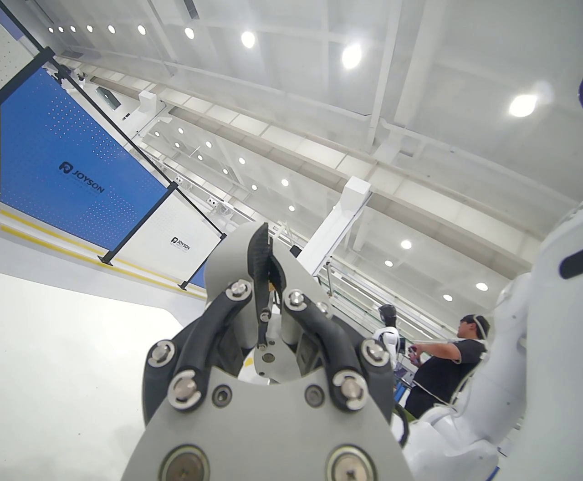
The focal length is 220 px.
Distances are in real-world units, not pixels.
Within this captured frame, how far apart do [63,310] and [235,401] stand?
51.1cm

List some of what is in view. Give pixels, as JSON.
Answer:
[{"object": "key", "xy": [271, 288]}]

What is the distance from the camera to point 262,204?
7692mm

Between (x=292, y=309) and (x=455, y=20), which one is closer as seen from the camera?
(x=292, y=309)

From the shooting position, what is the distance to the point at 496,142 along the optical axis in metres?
3.156

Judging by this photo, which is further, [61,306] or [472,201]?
[472,201]

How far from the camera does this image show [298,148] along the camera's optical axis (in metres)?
5.479

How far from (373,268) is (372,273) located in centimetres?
19.3

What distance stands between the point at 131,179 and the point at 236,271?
7.832 feet

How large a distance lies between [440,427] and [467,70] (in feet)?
14.082

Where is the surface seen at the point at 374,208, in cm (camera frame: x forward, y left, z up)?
(525.1, -240.5, 84.4)

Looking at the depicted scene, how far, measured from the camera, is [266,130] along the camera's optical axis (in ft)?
19.197

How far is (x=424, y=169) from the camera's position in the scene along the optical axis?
4311 millimetres

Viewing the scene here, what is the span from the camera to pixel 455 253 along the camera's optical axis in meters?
4.746

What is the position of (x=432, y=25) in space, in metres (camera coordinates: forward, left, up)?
(2.475, -1.998, 2.772)

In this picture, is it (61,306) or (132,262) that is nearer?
(61,306)

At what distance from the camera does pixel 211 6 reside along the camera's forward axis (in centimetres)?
408.6

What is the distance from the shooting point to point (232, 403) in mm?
67
